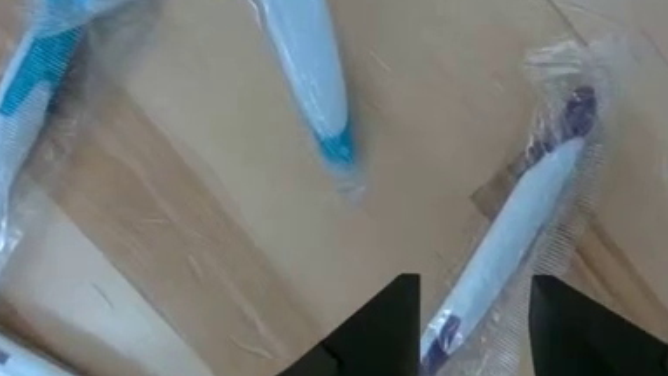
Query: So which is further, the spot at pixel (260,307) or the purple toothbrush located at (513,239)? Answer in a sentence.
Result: I think the spot at pixel (260,307).
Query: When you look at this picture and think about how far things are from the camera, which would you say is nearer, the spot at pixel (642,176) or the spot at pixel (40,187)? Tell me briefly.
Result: Should be the spot at pixel (642,176).
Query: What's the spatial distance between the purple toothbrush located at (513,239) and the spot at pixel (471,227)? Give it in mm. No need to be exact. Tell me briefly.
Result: Estimated: 11 millimetres.
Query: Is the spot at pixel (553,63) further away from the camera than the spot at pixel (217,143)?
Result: Nope.
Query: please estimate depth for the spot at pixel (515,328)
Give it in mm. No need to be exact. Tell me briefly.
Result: 138 millimetres from the camera.
